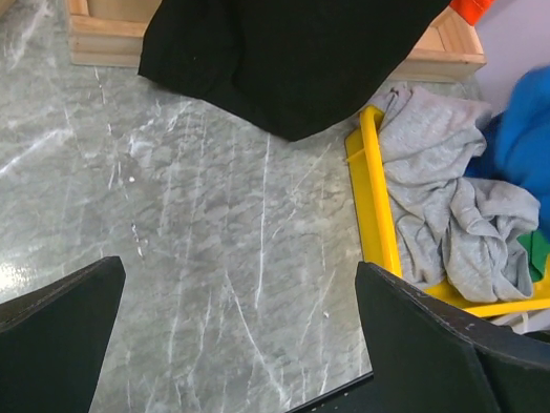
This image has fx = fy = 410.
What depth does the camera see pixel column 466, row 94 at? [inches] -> 26.7 in
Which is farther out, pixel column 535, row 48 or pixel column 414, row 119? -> Pixel column 535, row 48
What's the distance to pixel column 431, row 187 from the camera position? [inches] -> 18.8 in
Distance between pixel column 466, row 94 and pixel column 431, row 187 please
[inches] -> 11.2 in
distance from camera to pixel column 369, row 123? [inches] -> 18.3 in
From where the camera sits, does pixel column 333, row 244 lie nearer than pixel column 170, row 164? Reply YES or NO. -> NO
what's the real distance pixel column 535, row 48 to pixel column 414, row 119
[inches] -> 13.3 in
